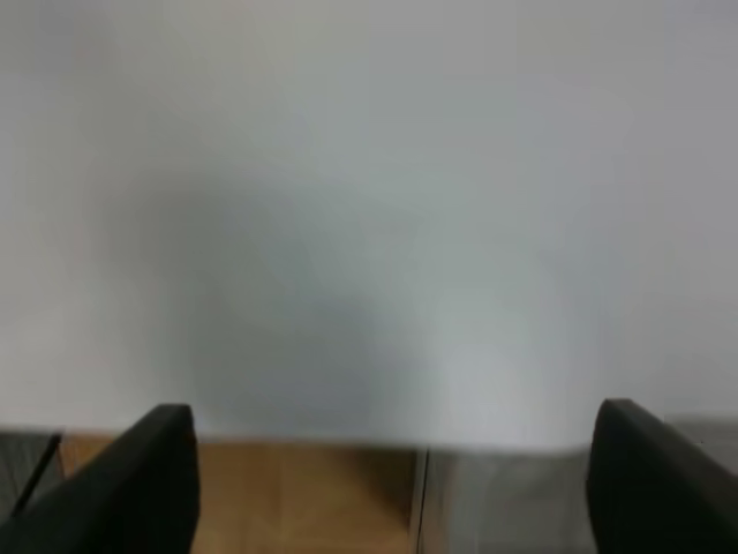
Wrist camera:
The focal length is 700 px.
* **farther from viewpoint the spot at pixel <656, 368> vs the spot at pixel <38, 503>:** spot at pixel <656, 368>
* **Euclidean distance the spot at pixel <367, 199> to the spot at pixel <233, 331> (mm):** 83
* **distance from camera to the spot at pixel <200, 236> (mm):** 281
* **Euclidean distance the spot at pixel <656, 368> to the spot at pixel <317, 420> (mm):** 153
